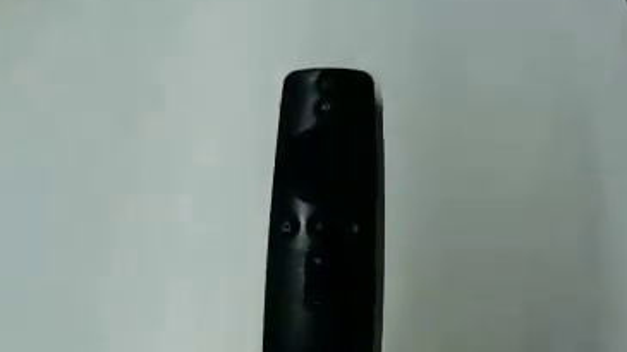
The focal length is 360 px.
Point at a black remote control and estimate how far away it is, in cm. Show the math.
Position in the image: (323, 284)
Edges: (266, 265), (379, 271)
Span in pixels = √((379 - 266)² + (271 - 265)²) = 113 px
Physical span ≈ 3.7 cm
Depth = focal length × physical span / span in pixels = 360 × 3.7 / 113 = 11.8 cm
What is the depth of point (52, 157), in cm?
15.1
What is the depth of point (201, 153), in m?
0.147
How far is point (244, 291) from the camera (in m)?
0.133
